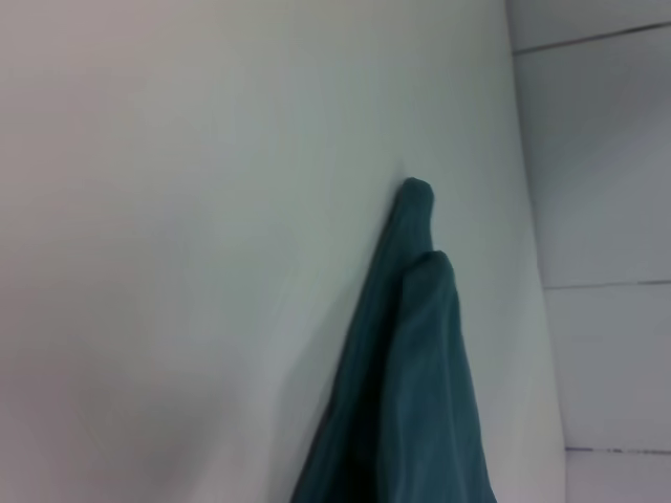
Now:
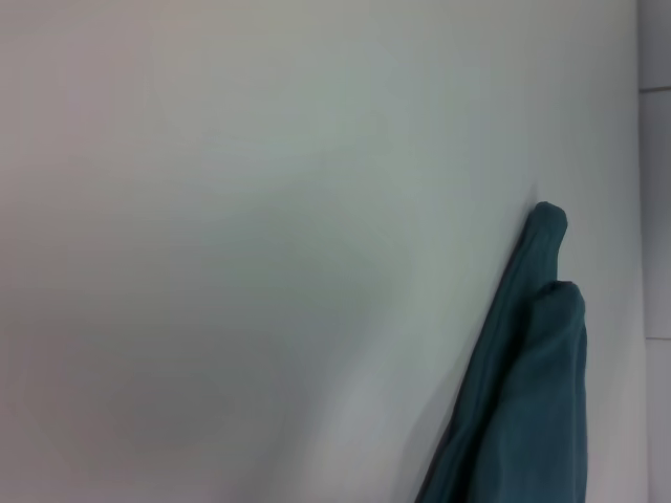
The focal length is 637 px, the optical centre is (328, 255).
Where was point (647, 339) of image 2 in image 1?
[545, 289]
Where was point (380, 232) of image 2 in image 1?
[225, 228]
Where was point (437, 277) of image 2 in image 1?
[299, 262]
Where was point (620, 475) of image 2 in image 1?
[529, 418]
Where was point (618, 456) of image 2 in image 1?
[524, 401]
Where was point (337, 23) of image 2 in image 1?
[147, 33]
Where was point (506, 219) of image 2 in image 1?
[374, 197]
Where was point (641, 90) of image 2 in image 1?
[515, 53]
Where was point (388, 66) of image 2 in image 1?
[215, 67]
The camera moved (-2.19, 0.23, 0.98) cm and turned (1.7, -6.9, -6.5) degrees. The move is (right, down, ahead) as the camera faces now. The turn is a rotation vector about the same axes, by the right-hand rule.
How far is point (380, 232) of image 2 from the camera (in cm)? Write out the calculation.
Match in image 1: (225, 228)
Lens distortion: small
Corrected for the turn = (225, 228) rotated by (-1.7, 6.9, 6.5) degrees = (305, 240)
Shift in x = 305 − 380 = -75 px
Pixels from centre = 305 − 328 = -23 px
Depth = (focal length × move right − pixels from centre × move ahead) / shift = (637 × (-2.19) − (-23) × 0.98) / (-75) = (-1395.03 − (-22.54)) / (-75) = -1372.49 / (-75) = 18.3 cm
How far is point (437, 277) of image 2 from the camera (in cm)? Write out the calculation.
Match in image 1: (299, 262)
Lens distortion: small
Corrected for the turn = (299, 262) rotated by (-1.7, 6.9, 6.5) degrees = (374, 282)
Shift in x = 374 − 437 = -63 px
Pixels from centre = 374 − 328 = 46 px
Depth = (focal length × move right − pixels from centre × move ahead) / shift = (637 × (-2.19) − 46 × 0.98) / (-63) = (-1395.03 − 45.08) / (-63) = -1440.11 / (-63) = 22.9 cm
